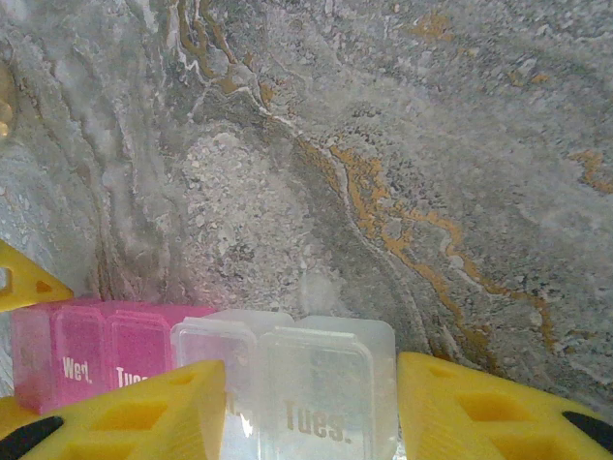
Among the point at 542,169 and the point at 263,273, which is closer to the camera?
the point at 542,169

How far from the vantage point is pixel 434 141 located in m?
0.091

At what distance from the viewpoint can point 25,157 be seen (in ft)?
0.574

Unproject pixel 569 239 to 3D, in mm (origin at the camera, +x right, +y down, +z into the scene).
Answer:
(56, 2, 79)

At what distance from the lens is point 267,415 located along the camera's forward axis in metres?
0.094

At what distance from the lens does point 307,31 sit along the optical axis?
106 millimetres

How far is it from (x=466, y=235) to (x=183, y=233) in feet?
0.296

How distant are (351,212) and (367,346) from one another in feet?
0.114

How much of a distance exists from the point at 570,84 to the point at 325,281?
73mm

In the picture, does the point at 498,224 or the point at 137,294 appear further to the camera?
the point at 137,294

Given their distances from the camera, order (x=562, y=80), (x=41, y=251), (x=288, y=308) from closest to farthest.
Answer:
(x=562, y=80), (x=288, y=308), (x=41, y=251)

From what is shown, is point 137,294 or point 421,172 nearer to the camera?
point 421,172

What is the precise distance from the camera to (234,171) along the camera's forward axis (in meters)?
0.119

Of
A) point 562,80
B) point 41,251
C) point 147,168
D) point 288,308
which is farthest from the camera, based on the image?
point 41,251

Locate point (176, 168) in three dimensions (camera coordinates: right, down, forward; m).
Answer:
(-0.045, -0.021, 0.131)

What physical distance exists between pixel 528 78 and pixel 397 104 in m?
0.029

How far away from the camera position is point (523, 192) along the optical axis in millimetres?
83

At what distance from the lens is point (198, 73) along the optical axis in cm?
12.5

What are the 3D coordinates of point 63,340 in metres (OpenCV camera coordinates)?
(-0.083, 0.038, 0.128)

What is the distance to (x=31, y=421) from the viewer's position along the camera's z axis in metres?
0.132

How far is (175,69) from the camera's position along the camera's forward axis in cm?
13.0

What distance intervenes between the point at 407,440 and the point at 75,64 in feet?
0.592

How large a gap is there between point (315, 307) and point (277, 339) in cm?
1.8
